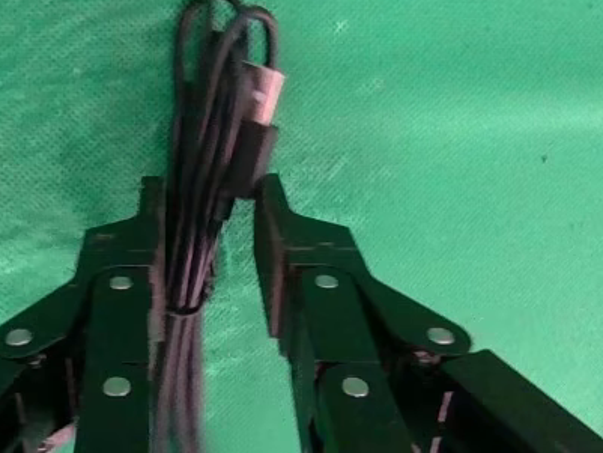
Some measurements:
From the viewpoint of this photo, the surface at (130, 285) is 4.1 inches away.
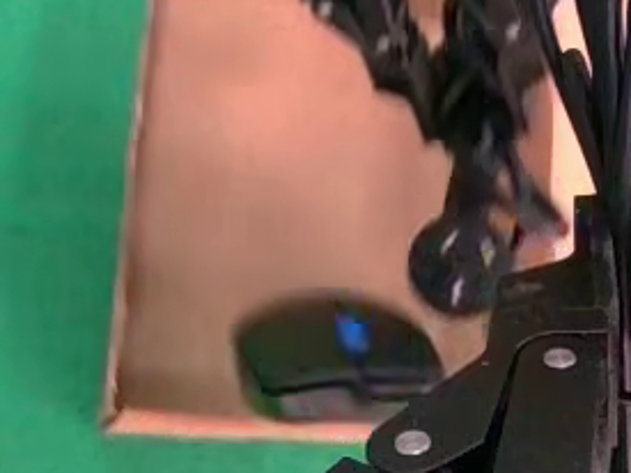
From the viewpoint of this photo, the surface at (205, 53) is 18.8 inches away.
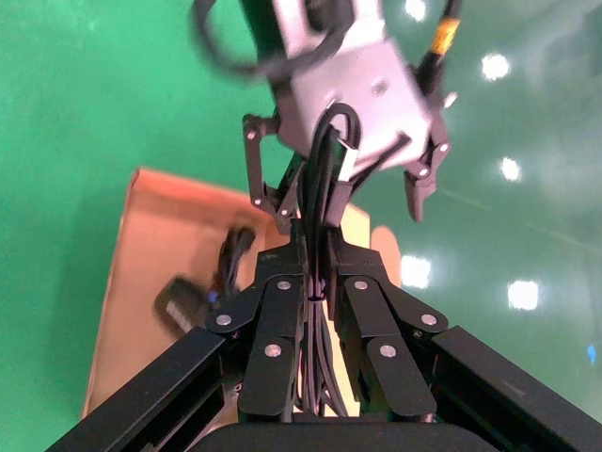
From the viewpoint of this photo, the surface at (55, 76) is 16.6 inches away.
